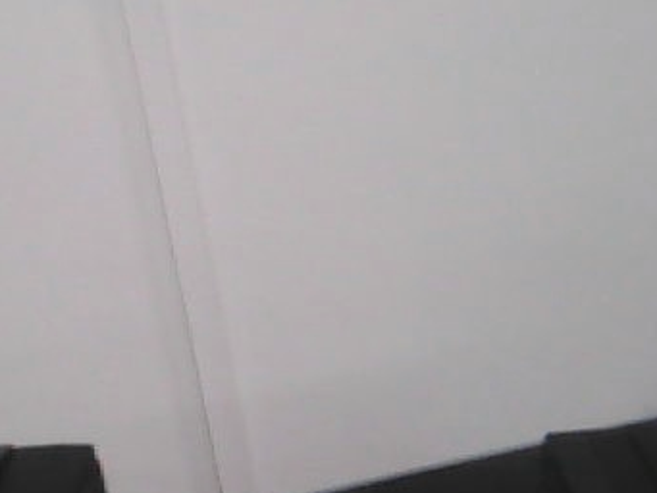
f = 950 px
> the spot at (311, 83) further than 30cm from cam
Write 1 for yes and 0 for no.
1
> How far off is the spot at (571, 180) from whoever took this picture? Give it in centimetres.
77.0
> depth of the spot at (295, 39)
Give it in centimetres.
69.6
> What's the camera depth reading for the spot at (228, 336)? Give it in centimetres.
74.5
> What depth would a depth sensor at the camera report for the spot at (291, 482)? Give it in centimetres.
79.3
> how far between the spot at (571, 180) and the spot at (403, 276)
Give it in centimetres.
15.6
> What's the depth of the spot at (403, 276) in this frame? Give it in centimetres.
76.3
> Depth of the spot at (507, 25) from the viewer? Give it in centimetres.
72.7
